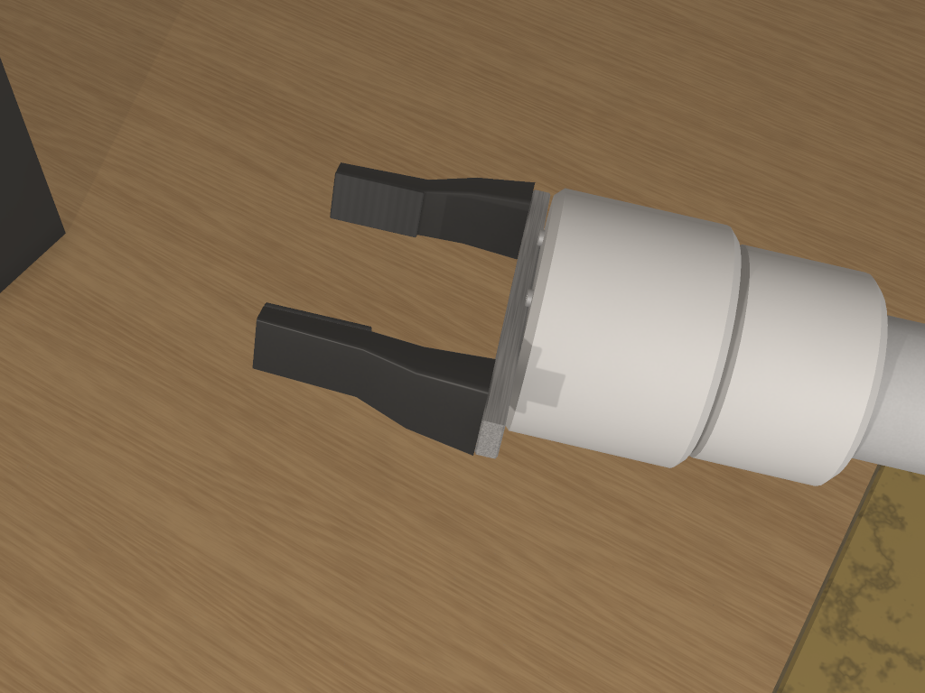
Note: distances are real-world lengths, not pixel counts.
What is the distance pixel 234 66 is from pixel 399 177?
1.790m

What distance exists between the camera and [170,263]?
1.802 metres

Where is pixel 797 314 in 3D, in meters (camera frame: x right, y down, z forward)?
(0.090, -0.009, 0.314)

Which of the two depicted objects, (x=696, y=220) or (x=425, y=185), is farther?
(x=425, y=185)

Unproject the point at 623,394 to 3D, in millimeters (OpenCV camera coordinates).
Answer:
(43, 13, 313)

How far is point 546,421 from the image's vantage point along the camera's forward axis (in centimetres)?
32.5

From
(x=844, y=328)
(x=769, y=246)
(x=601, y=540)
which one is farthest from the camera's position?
(x=769, y=246)

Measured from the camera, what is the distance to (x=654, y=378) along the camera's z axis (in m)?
0.310

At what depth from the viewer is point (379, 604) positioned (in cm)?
148.4

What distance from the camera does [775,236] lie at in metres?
1.866

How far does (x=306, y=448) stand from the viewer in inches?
63.56

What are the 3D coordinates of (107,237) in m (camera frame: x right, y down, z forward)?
(-0.555, -0.170, 1.829)

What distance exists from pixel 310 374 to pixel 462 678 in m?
1.189

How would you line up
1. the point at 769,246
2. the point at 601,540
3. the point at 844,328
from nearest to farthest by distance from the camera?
the point at 844,328
the point at 601,540
the point at 769,246

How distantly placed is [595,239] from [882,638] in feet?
1.113

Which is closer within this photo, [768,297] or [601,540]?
[768,297]

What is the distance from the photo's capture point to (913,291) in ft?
5.929

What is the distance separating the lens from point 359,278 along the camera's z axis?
179.4 centimetres

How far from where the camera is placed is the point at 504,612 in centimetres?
148.2

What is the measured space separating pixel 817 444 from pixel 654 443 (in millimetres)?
44

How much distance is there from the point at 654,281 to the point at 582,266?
20mm

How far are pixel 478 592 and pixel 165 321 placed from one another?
2.054 ft

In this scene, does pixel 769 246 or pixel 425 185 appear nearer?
pixel 425 185
